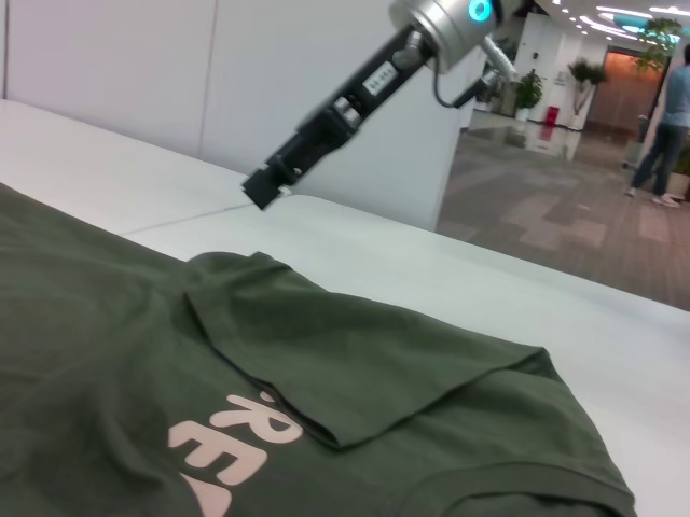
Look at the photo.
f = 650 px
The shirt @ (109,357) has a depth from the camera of 39.4 cm.
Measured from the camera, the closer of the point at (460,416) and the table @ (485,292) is the point at (460,416).
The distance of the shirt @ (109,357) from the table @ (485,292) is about 40.8 cm.
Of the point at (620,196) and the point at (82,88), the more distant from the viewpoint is the point at (620,196).
